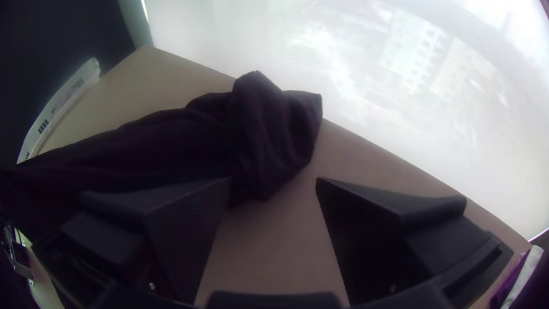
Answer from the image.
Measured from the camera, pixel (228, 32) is 0.446 m away.
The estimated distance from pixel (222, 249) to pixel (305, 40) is 0.358 m.
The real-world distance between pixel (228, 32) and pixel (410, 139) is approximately 0.485 m.
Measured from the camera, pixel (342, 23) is 0.279 m away.
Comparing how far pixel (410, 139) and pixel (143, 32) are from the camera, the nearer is pixel (410, 139).
